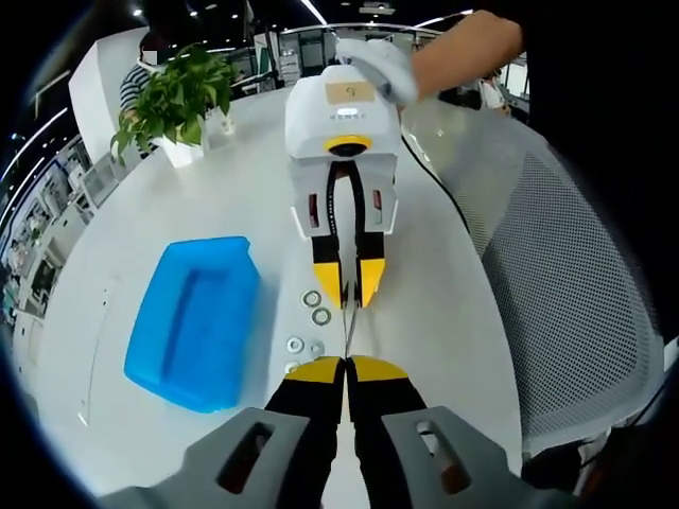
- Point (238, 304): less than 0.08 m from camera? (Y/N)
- N
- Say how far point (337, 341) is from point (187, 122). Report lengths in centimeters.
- 57.7 cm
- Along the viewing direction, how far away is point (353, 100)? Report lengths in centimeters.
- 9.5 cm
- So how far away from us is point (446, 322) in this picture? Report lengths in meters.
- 0.194 m
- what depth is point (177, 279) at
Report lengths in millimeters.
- 218 mm
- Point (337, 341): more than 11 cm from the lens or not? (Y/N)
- Y
